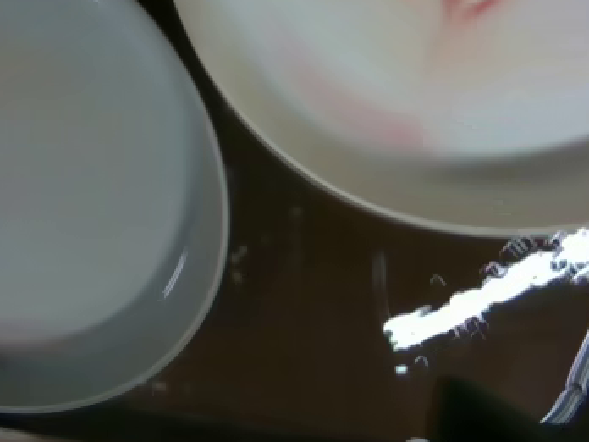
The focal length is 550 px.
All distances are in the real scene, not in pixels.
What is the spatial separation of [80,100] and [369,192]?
0.329 ft

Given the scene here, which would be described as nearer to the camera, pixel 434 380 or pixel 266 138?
pixel 266 138

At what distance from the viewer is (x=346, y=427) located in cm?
24.2

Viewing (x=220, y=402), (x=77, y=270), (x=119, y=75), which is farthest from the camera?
(x=220, y=402)

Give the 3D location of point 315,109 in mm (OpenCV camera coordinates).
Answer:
(6, -35, 172)

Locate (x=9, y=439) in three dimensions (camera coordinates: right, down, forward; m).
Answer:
(-0.133, 0.103, 0.243)

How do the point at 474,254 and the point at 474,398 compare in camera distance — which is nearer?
the point at 474,398

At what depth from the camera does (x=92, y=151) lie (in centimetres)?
17.9

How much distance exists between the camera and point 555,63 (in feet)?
0.559

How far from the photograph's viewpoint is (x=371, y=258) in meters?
0.204

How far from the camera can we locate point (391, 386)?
231 mm

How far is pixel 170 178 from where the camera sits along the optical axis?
0.610ft

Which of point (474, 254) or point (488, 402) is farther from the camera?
point (474, 254)

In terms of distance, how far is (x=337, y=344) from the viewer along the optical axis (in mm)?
221

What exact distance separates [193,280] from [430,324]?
0.295ft

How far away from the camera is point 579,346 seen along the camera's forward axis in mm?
224

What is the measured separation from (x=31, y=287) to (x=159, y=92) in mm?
95

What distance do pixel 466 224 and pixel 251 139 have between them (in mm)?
75

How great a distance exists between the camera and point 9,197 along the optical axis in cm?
18.5

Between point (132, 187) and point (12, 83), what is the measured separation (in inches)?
2.08

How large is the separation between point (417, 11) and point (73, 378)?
0.188 m

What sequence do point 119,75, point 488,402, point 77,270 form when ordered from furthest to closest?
point 77,270 → point 119,75 → point 488,402

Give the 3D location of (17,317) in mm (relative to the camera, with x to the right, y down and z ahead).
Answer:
(-111, 39, 208)
